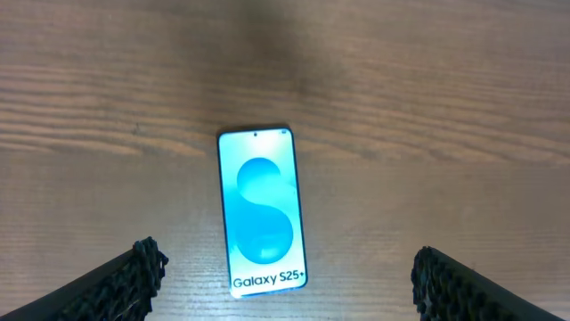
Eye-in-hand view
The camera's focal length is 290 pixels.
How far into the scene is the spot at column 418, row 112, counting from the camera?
approx. 32.4 centimetres
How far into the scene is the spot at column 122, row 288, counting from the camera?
approx. 7.7 centimetres
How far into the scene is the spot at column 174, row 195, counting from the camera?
approx. 27.8 centimetres
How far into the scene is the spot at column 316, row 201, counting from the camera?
approx. 29.8 centimetres
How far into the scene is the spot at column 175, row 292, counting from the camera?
approx. 27.1 centimetres
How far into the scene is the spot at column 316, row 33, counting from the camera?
approx. 31.3 centimetres
